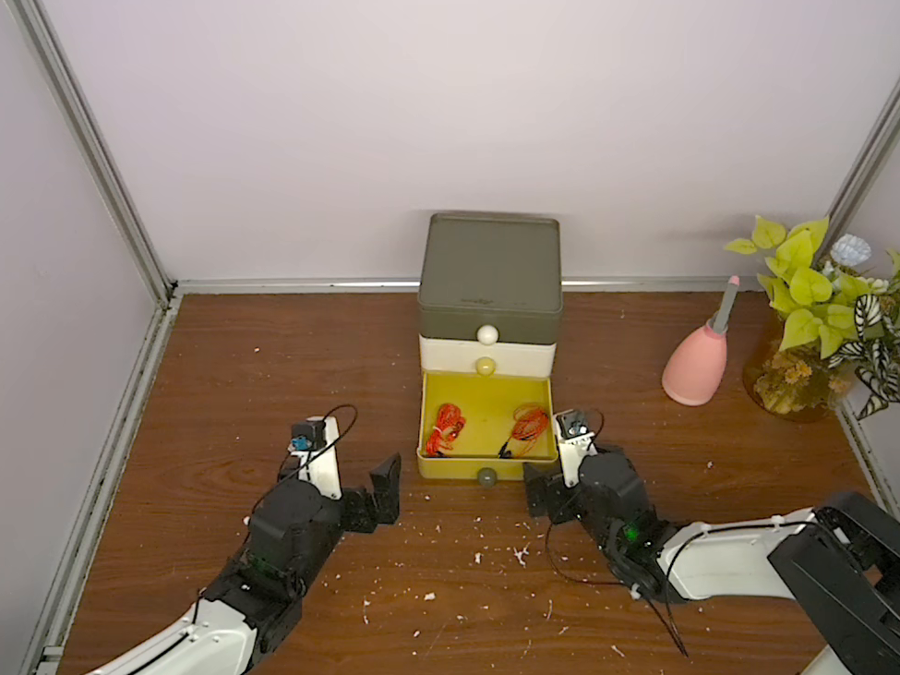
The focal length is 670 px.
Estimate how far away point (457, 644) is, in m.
0.841
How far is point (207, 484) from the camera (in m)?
0.993
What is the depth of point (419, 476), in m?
0.987
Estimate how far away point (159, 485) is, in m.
0.988
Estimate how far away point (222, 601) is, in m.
0.625
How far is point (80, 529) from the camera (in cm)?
99.6
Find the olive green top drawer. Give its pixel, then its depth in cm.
(487, 321), 93.6 cm
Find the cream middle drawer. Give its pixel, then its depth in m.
(435, 354), 0.990 m
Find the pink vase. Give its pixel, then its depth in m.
(695, 370), 1.024 m
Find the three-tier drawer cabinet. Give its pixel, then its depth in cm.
(490, 284), 94.6 cm
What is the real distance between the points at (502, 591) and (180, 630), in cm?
44.5
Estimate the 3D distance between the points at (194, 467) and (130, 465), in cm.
9.7
